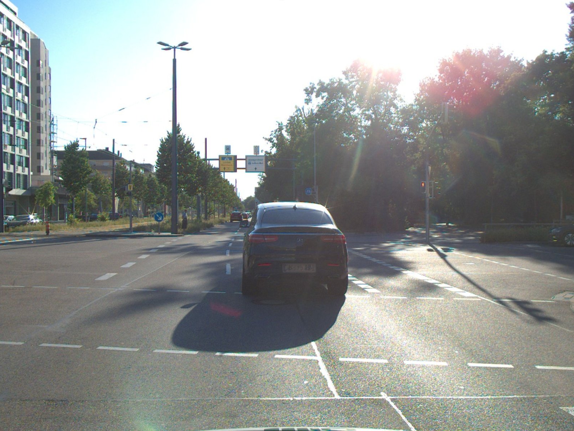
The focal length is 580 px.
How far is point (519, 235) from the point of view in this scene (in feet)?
95.9

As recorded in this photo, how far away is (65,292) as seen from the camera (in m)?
10.9

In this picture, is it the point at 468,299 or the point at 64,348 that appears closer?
the point at 64,348

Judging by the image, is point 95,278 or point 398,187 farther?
point 398,187

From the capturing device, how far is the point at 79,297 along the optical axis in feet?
33.7

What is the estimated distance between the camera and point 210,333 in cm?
755

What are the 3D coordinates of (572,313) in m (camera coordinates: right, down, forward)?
(4.68, 1.52, 9.57)

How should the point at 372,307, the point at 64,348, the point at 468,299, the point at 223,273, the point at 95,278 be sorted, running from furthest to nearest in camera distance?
1. the point at 223,273
2. the point at 95,278
3. the point at 468,299
4. the point at 372,307
5. the point at 64,348

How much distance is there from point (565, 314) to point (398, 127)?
53263 millimetres

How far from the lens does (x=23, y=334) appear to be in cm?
732

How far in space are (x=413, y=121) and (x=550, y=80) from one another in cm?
2495

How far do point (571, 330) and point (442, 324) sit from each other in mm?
1719

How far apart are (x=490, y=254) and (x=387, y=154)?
111ft

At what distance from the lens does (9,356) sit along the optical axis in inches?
248

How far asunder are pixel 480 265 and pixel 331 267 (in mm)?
8687

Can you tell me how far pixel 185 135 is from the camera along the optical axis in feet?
149

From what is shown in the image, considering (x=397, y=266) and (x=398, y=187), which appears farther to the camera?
(x=398, y=187)

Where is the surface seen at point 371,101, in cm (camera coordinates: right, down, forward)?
(882, -1137, 6052)

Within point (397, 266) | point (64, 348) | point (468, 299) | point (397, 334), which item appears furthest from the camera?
point (397, 266)

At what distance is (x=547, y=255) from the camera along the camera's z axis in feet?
66.6

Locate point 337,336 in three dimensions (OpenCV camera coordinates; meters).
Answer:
(0.65, 1.49, 7.52)

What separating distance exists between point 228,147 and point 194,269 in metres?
46.1

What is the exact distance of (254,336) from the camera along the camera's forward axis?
7435mm
